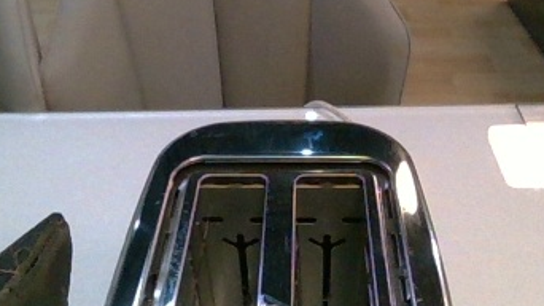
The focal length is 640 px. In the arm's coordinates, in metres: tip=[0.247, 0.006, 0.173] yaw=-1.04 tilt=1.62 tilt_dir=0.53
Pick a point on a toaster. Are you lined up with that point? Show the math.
Toaster: pixel (279, 300)
Going straight down, the gripper lands: below the image
Gap right in the image ≈ -0.012 m
Gap up in the image ≈ 0.129 m
Image right, in the arm's axes = (cos(yaw), sin(yaw)) = (cos(-1.04), sin(-1.04)) = (0.506, -0.862)
Image up, in the arm's axes = (-sin(yaw), cos(yaw)) = (0.862, 0.506)
Move = gap right × image right + gap up × image up = -0.012 × (0.506, -0.862) + 0.129 × (0.862, 0.506) = (0.105, 0.076) m
Target = tip + move = (0.247, 0.006) + (0.105, 0.076) = (0.352, 0.082) m
Distance to move = √(0.105² + 0.076²) = 0.130 m
Lined up (within 0.02 m)? 0.130 ≥ 0.02, so no
